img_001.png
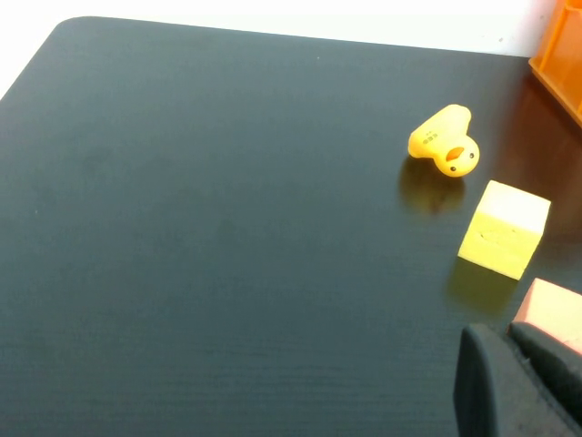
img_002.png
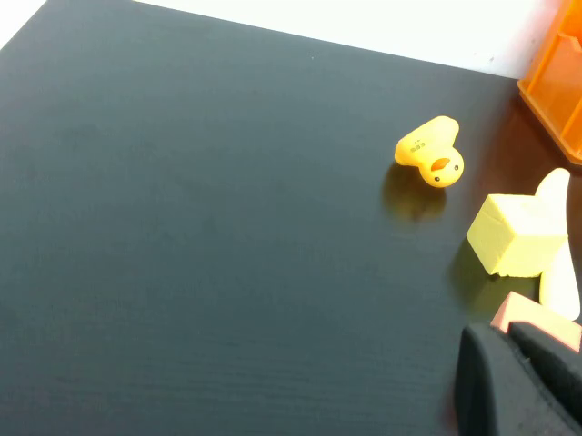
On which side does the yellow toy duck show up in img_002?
right
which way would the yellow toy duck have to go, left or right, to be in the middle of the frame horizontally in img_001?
left
